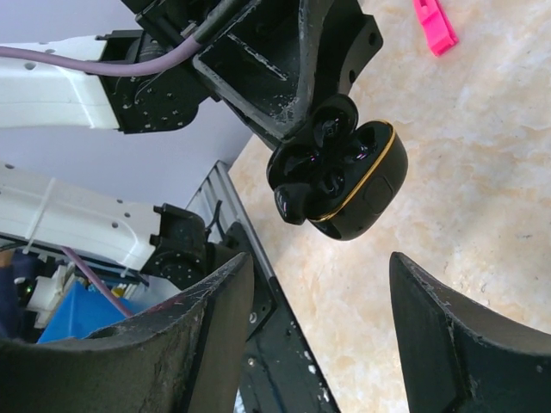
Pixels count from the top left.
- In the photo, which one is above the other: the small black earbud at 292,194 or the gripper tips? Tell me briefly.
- The small black earbud at 292,194 appears above the gripper tips in the photo.
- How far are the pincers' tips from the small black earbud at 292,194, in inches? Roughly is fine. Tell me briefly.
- Measured from the fingertips, the small black earbud at 292,194 is 1 in away.
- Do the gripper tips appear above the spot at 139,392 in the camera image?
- Yes.
